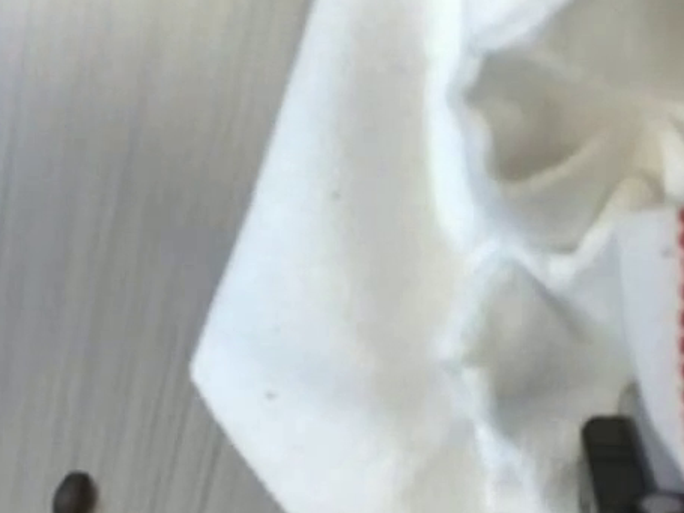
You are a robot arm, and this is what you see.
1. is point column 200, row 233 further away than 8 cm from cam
yes
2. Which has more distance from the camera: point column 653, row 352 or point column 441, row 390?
point column 441, row 390
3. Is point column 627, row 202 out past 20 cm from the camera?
no
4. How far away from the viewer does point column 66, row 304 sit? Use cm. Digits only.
20.1
